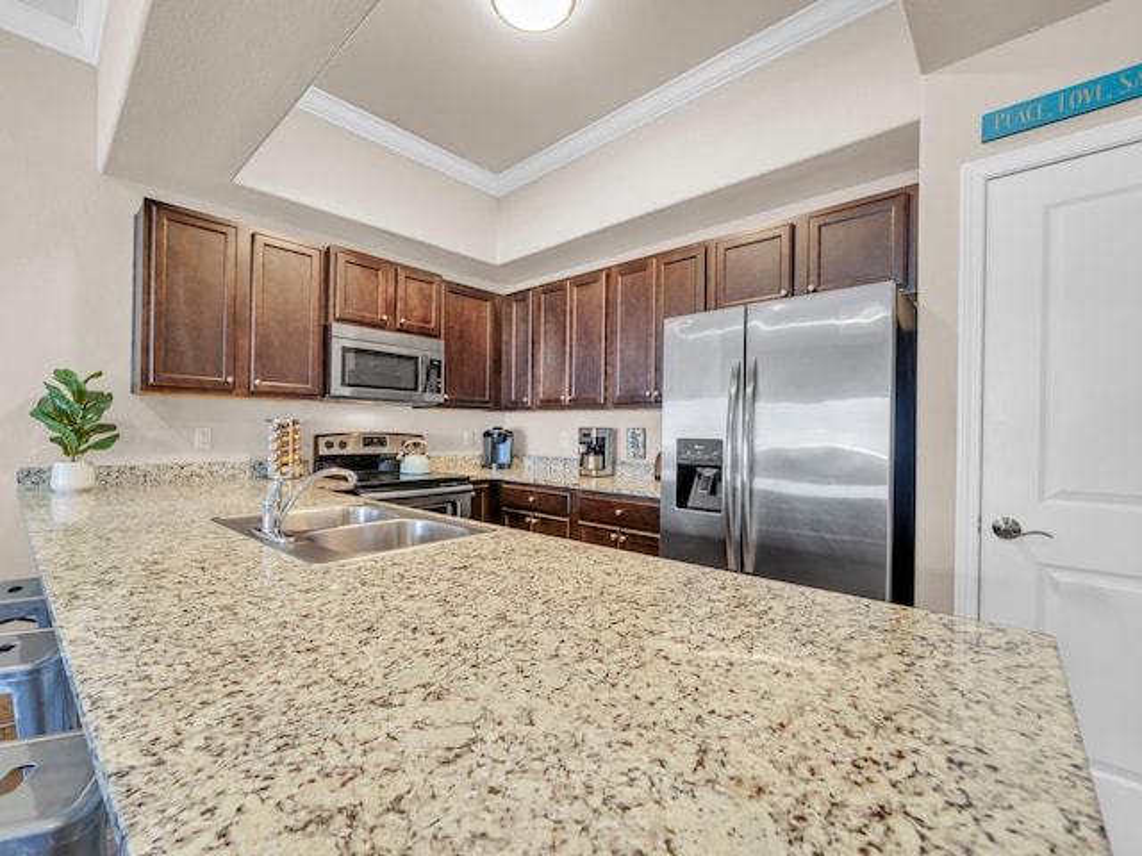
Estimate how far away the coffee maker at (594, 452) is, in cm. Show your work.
Edge pixels: (596, 427), (596, 477)
Physical size ≈ 35.0 cm
Size in the image = 477 − 427 = 50 px
Focal length ≈ 530 px
Depth = focal length × physical size ÷ size in the image = 530 × 35.0 ÷ 50 = 371.0 cm
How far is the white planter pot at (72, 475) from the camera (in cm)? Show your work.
Edge pixels: (50, 477), (95, 477)
Physical size ≈ 19.5 cm
Size in the image = 95 − 50 = 45 px
Depth = focal length × physical size ÷ size in the image = 530 × 19.5 ÷ 45 = 229.7 cm
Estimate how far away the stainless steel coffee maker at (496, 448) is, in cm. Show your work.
Edge pixels: (498, 426), (498, 469)
Physical size ≈ 33.3 cm
Size in the image = 469 − 426 = 43 px
Depth = focal length × physical size ÷ size in the image = 530 × 33.3 ÷ 43 = 410.4 cm
